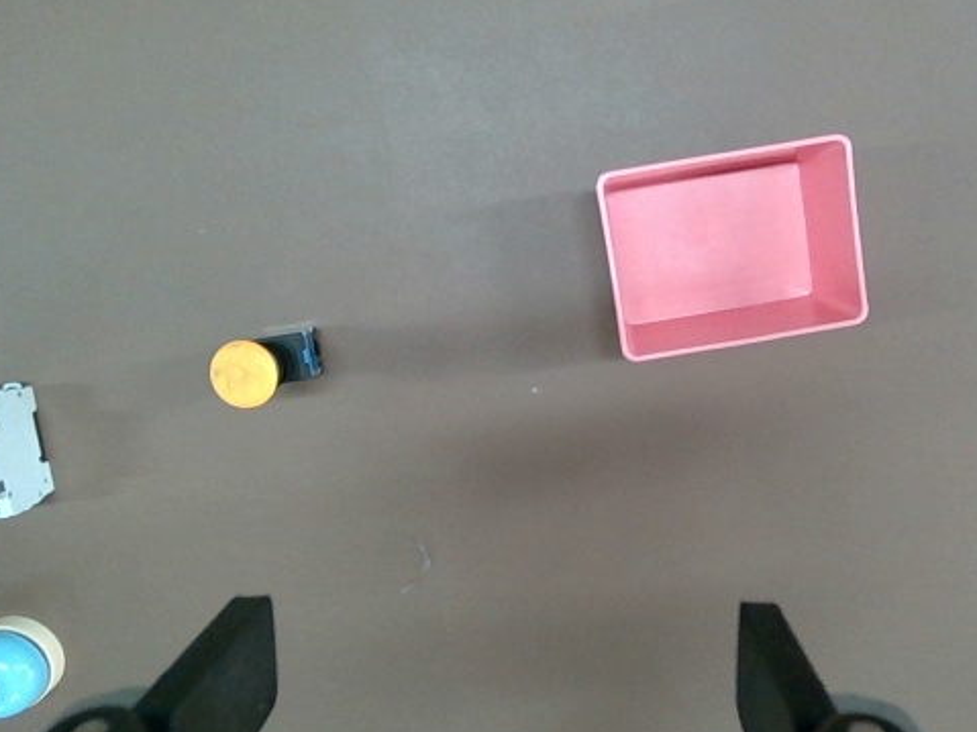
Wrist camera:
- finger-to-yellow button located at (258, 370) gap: 12.7 inches
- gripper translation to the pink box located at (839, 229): right 6.9 inches, up 3.4 inches and forward 12.3 inches
